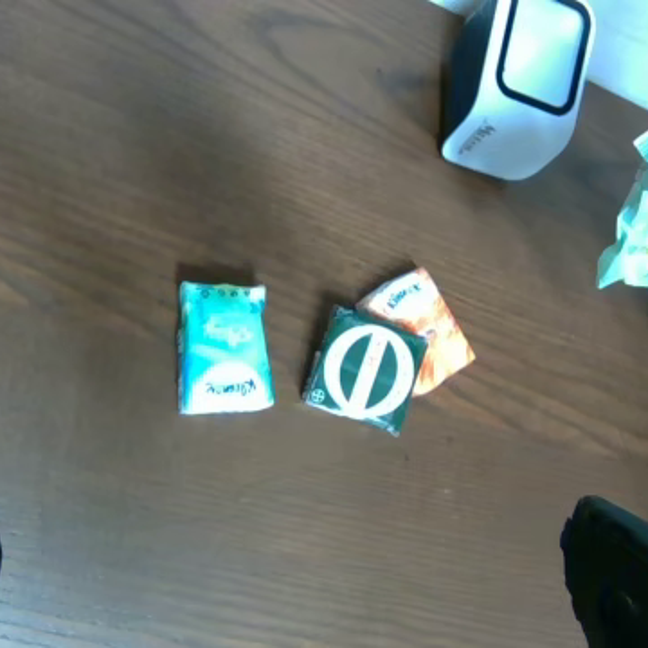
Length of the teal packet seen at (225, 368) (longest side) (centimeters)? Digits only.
7.2
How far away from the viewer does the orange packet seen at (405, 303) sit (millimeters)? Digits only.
389
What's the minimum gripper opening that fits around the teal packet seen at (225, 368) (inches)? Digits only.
1.9
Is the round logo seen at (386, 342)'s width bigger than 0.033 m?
Yes
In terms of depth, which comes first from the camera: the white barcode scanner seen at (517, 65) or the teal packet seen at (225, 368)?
teal packet
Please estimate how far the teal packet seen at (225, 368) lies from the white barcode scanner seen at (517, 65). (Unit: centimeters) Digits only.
30.3
